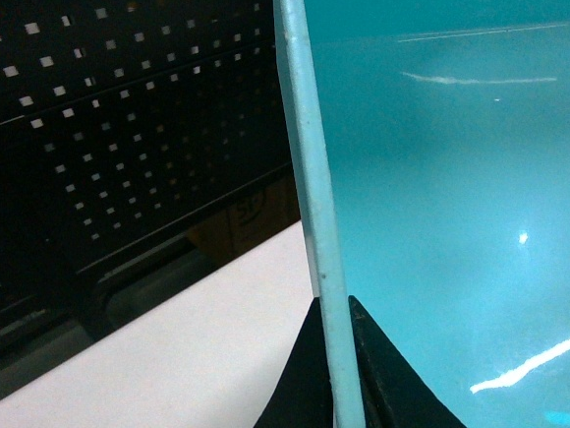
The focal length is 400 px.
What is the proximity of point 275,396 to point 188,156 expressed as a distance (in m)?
0.65

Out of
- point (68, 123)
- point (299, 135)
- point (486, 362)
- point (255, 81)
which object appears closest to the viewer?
point (299, 135)

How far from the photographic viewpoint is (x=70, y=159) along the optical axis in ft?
1.82

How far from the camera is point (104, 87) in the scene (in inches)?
19.70

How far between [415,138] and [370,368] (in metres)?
0.13

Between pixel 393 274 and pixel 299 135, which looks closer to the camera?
pixel 299 135

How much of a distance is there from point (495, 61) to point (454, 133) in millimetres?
44

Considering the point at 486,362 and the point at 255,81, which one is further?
the point at 255,81

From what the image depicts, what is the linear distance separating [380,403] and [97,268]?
0.71 m

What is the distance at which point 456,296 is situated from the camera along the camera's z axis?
16.4cm

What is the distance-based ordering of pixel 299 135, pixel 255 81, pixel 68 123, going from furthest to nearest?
1. pixel 255 81
2. pixel 68 123
3. pixel 299 135

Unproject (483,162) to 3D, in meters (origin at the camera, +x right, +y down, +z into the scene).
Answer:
(0.090, -0.023, 0.178)

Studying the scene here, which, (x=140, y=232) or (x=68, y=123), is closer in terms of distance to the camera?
(x=68, y=123)

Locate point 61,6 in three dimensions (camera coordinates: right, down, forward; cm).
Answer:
(-23.8, -22.1, 43.7)

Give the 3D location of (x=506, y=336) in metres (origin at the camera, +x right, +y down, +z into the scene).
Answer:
(0.094, 0.052, 0.163)

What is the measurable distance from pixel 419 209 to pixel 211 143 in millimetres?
569

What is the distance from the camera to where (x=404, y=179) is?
0.563ft

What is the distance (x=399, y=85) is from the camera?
179 millimetres

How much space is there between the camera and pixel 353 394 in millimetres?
66

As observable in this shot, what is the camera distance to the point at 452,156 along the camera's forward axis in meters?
0.18

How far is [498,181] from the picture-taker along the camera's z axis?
177mm

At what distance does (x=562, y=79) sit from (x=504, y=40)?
35 mm

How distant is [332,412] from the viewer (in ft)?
0.22
